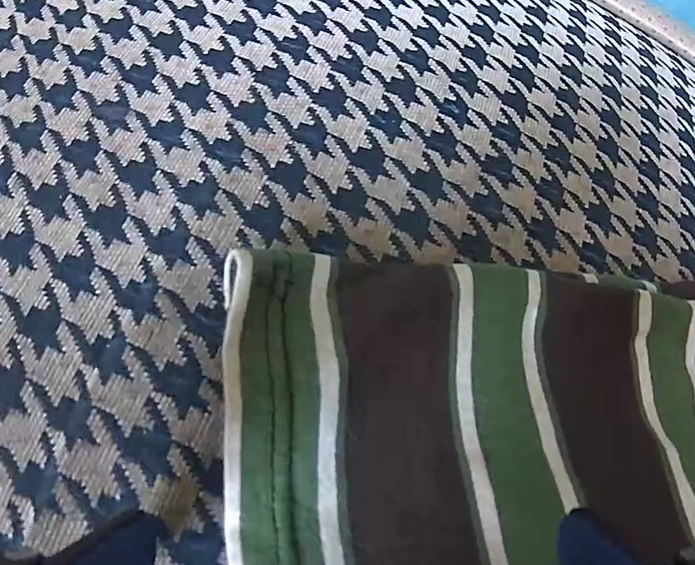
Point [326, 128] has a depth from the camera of 24.4 centimetres.
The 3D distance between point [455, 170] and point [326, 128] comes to 5.5 centimetres.
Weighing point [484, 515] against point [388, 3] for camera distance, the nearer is point [484, 515].
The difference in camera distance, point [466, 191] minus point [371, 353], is 6.4 centimetres.
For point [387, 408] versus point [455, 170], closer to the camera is point [387, 408].
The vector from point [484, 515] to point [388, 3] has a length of 24.4 centimetres.
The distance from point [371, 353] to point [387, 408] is 1.7 centimetres.
